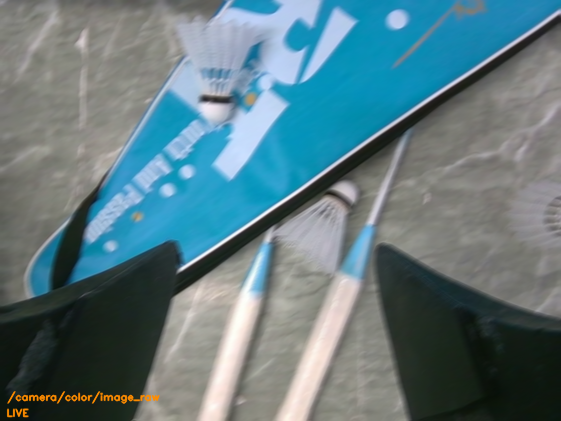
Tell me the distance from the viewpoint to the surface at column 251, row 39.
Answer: 27.6 centimeters
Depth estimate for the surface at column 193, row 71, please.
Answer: 28.3 centimeters
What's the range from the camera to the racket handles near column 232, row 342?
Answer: 30.9 centimeters
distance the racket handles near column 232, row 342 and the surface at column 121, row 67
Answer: 28.5 centimeters
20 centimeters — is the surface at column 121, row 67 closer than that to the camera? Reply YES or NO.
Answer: NO
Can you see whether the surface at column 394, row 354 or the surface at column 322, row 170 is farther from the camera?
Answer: The surface at column 322, row 170
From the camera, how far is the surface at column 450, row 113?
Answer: 31.3 centimeters
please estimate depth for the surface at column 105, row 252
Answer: 32.1 centimeters
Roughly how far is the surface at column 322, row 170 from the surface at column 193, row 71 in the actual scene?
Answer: 13.4 centimeters
